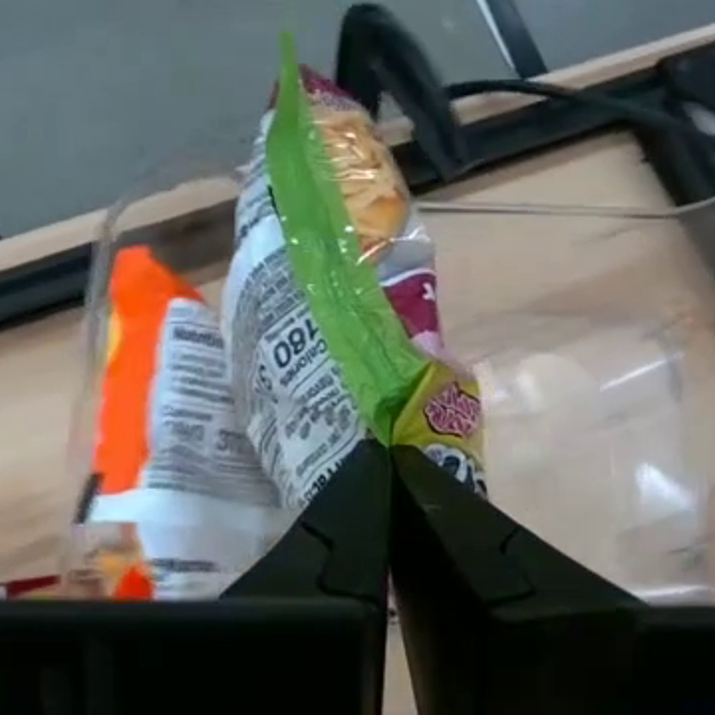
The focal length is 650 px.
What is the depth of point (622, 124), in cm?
33.7
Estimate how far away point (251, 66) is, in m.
1.333
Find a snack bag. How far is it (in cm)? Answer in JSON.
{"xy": [332, 314], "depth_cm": 11.7}
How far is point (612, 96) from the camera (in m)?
0.327
